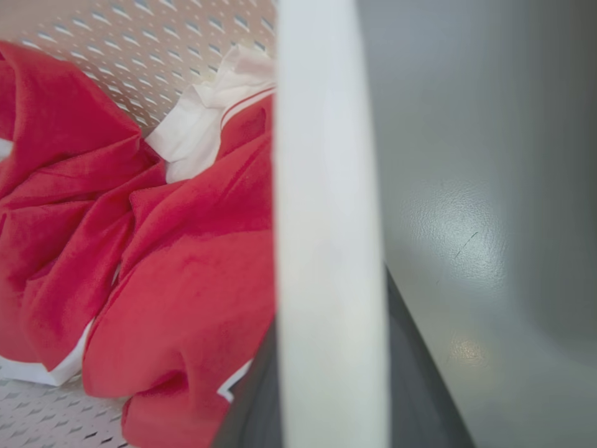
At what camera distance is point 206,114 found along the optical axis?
0.192m

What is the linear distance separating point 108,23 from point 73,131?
6.1 centimetres

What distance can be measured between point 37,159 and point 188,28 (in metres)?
0.103

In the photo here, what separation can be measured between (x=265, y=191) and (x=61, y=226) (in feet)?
0.391

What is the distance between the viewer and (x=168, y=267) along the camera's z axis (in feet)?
0.549

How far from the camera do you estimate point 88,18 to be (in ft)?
0.466

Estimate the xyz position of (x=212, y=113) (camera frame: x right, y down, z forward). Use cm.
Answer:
(-5.1, -6.7, 19.0)

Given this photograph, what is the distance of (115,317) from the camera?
0.176 meters

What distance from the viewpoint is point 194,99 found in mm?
192

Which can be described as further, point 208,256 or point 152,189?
point 152,189

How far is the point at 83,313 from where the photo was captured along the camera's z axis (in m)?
0.183

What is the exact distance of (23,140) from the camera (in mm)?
158

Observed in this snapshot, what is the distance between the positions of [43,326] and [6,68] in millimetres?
135

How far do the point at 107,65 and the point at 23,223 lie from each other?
0.094 metres

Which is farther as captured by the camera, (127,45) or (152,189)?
(152,189)

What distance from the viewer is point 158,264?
171 millimetres

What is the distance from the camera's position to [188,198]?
162 millimetres

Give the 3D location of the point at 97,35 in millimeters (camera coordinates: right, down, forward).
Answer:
(-97, -91, 152)

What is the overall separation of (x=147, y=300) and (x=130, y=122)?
4.24 inches

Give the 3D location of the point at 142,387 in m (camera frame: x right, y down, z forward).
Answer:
(-0.075, 0.079, 0.152)
